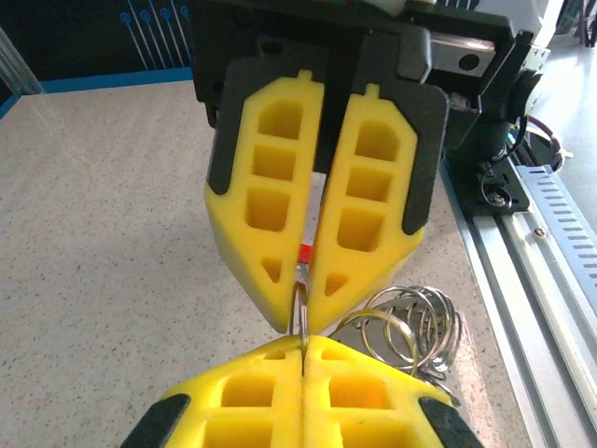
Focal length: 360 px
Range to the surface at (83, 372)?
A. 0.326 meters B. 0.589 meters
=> A
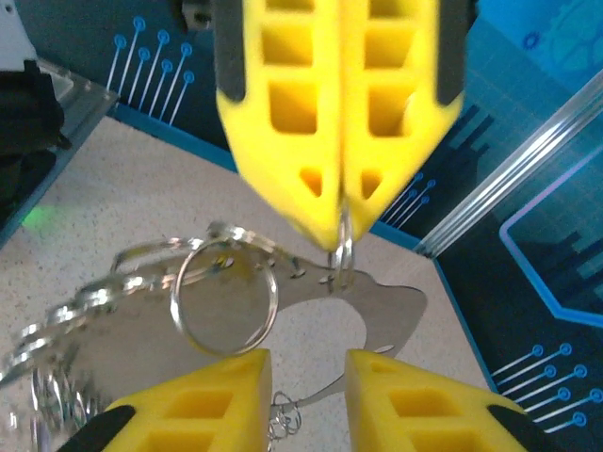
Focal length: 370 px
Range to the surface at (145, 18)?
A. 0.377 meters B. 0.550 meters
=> B
